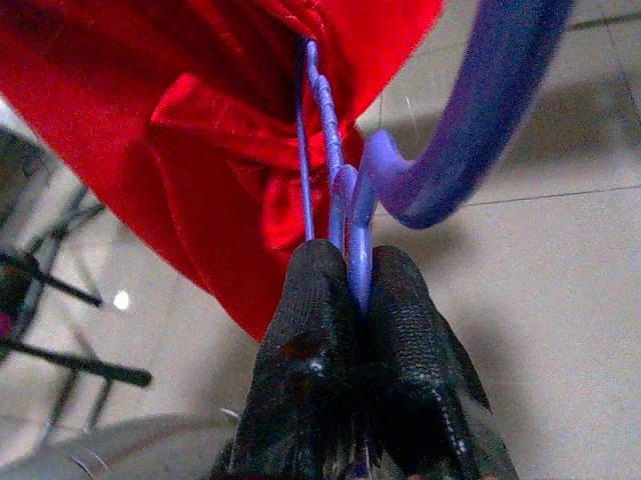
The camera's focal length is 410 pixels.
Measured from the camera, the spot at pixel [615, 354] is 64.7cm away.
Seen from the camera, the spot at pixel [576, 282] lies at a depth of 71.7cm.
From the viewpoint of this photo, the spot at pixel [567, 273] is 72.9cm away.
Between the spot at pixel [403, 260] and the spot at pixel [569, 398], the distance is 73.3cm.
